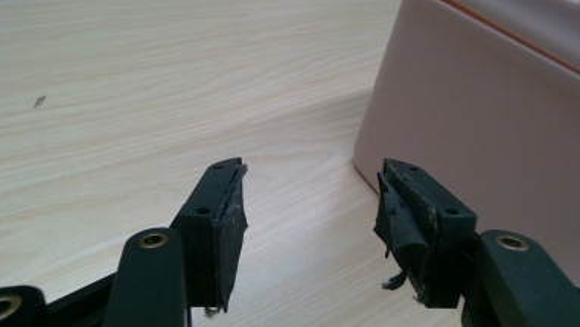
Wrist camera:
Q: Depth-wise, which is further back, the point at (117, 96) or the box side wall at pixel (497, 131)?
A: point at (117, 96)
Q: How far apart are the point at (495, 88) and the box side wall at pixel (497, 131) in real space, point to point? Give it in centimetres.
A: 1.8
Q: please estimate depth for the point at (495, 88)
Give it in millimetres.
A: 134
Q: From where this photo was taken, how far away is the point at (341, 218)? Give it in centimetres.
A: 21.8
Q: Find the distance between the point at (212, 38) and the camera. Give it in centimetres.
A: 36.1
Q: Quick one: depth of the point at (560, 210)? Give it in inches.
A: 5.0
